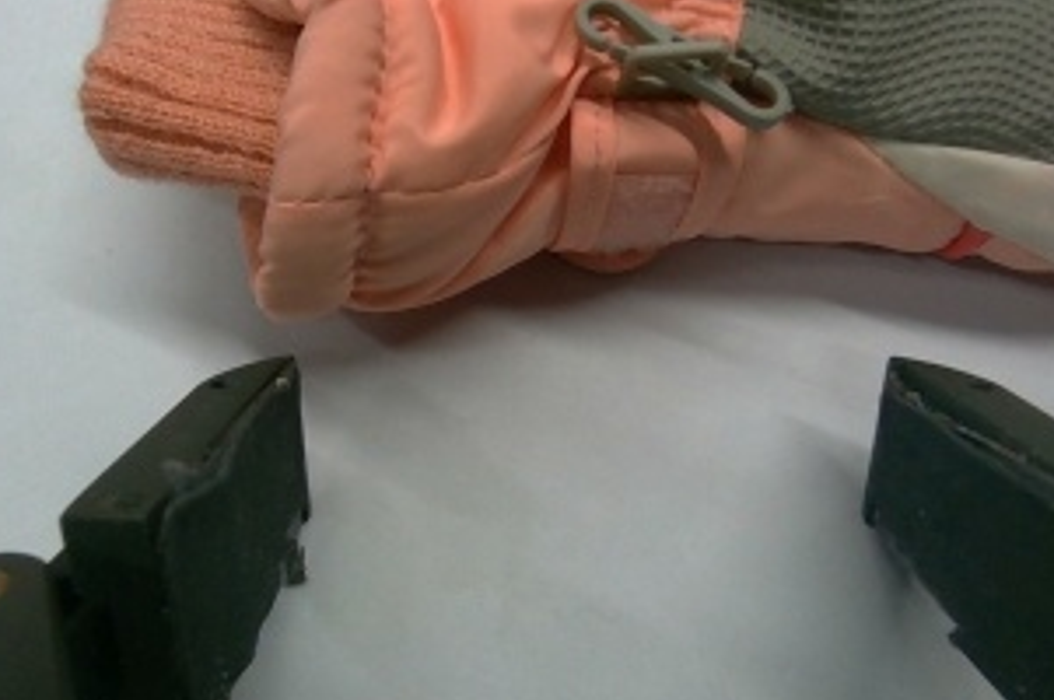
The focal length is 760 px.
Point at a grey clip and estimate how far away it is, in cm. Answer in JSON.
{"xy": [681, 61], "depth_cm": 9.3}
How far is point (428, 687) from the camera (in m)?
0.10
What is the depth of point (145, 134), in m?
0.09
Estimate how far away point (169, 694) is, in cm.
6.2
